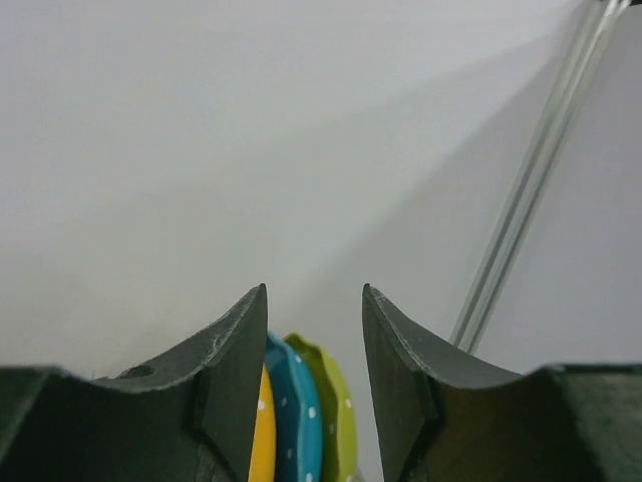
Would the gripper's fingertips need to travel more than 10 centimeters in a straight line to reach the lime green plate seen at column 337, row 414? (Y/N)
Y
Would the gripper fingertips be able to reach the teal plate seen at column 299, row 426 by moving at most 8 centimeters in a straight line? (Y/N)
N
